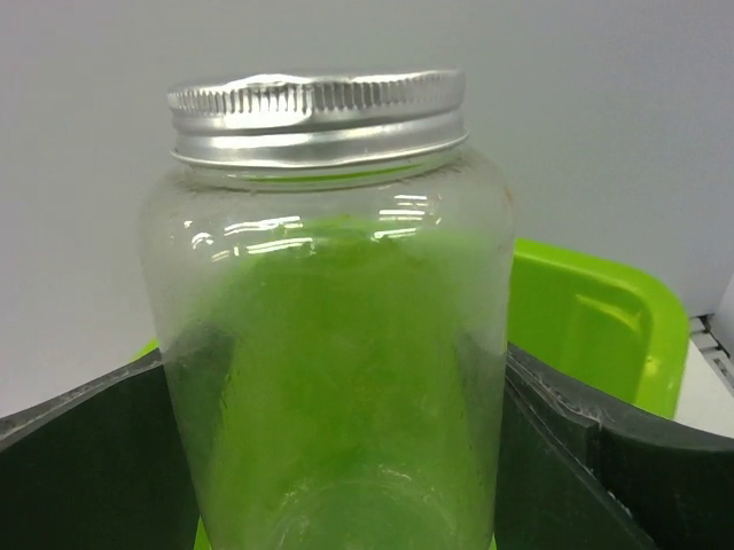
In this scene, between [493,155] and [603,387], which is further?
[493,155]

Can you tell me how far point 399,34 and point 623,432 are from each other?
404mm

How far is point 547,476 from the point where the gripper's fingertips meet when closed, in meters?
0.074

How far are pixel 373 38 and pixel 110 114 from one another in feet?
0.773

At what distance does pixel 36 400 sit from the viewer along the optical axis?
69.3 cm

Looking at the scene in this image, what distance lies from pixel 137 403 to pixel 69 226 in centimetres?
48.8

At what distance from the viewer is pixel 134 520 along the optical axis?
8.6 centimetres

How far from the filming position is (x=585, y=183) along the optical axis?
0.530 metres

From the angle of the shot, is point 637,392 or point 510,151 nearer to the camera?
point 637,392

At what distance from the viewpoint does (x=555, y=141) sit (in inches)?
19.30

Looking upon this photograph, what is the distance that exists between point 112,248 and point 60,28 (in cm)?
22.1

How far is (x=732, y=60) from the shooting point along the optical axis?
45.2 cm

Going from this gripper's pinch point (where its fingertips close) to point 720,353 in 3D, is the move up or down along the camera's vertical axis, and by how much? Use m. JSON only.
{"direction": "down", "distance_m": 0.088}

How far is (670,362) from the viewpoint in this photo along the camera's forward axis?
0.257m

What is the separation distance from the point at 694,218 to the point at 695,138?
0.380 ft

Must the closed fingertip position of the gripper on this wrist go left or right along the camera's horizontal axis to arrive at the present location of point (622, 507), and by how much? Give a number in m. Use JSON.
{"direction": "right", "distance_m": 0.040}

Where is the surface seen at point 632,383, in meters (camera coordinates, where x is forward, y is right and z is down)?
(0.283, 0.150, 0.061)

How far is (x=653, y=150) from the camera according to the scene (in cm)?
51.0

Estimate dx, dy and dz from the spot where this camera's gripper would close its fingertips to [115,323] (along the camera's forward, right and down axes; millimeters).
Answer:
(452, -303, 42)

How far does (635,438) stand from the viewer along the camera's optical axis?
67 mm

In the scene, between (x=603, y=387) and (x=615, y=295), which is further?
(x=603, y=387)

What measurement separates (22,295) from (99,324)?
0.289ft

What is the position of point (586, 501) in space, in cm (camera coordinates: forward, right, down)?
(7.4, 3.3, 3.4)

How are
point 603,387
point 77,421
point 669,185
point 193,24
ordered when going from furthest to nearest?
point 669,185, point 193,24, point 603,387, point 77,421

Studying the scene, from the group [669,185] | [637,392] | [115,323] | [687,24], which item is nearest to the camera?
[637,392]

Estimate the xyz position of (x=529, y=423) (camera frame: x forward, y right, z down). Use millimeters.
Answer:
(97, 31, 29)

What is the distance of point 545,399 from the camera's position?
3.60 inches
